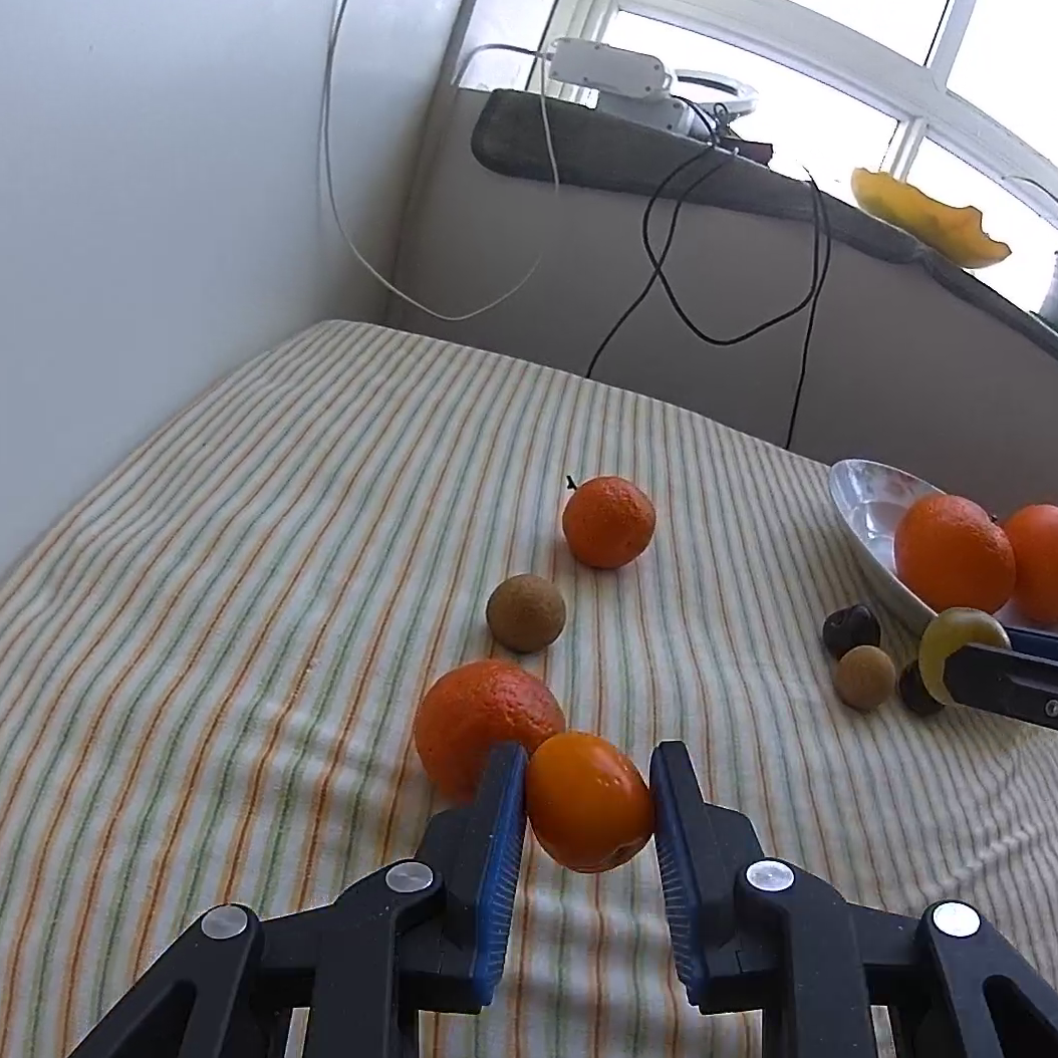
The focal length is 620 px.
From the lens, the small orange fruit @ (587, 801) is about 104 mm away.
